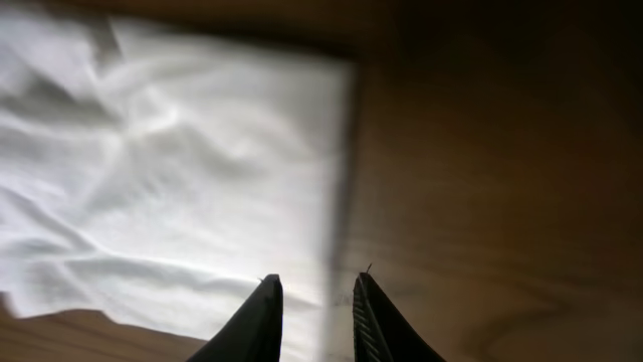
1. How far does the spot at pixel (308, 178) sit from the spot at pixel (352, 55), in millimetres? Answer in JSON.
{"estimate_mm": 72}
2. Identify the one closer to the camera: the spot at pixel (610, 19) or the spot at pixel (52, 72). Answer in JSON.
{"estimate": "spot at pixel (610, 19)"}
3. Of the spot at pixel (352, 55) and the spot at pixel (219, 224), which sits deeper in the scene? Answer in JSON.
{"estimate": "spot at pixel (219, 224)"}
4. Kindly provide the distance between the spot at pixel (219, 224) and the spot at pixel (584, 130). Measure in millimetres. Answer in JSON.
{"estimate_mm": 213}
